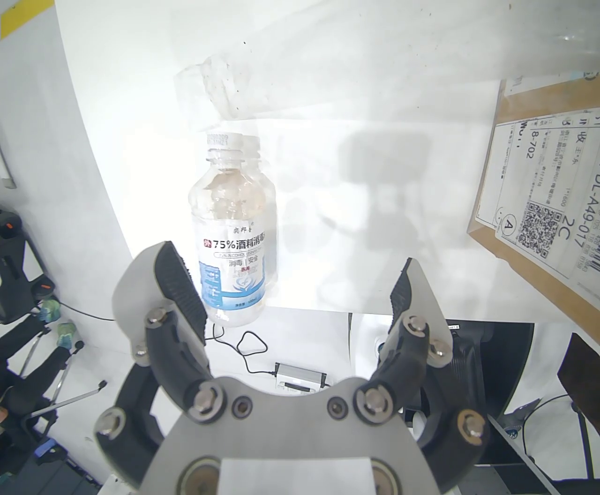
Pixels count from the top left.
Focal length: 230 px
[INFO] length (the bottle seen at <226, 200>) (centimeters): 17.7
